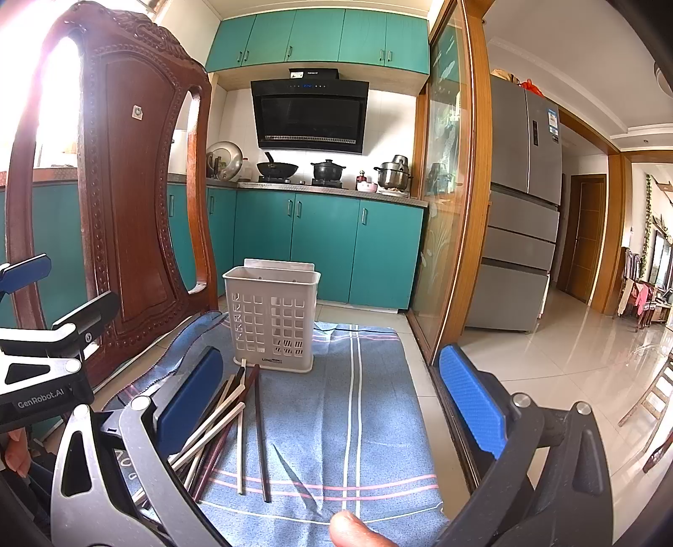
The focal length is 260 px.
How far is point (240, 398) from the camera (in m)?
0.312
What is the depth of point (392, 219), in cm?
158.6
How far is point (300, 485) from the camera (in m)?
0.196
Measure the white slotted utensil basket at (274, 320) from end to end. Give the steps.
Real span ≈ 18.2 cm
Endpoints: (263, 368), (273, 260)
Apparent span = √((273 − 263)² + (368 − 260)²) = 108 px
